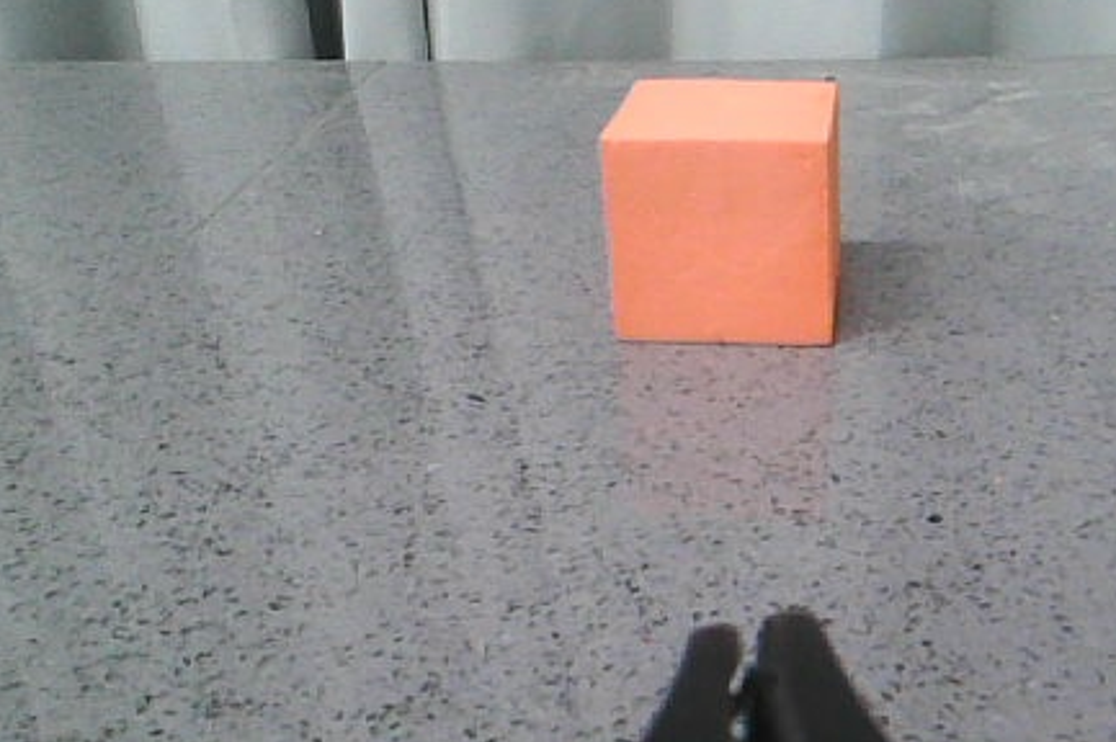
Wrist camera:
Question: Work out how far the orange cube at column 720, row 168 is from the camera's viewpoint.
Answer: Approximately 0.333 m.

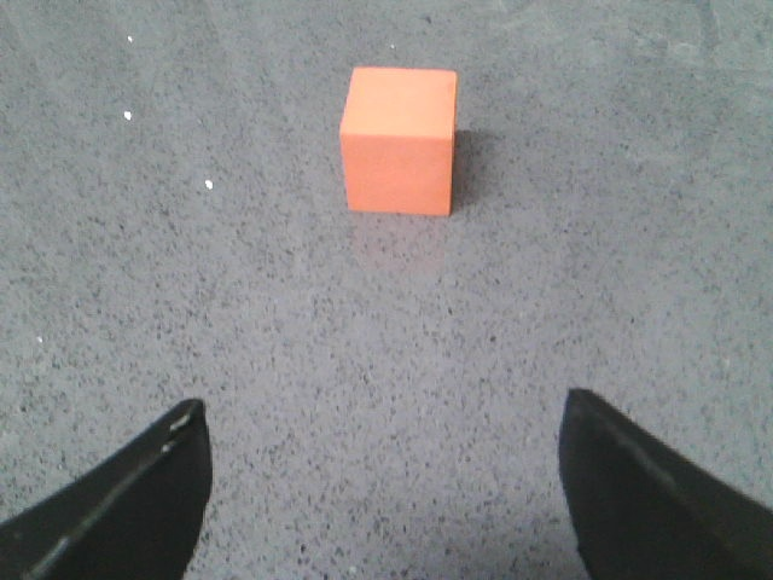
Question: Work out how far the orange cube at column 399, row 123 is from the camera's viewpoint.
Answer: Approximately 0.321 m.

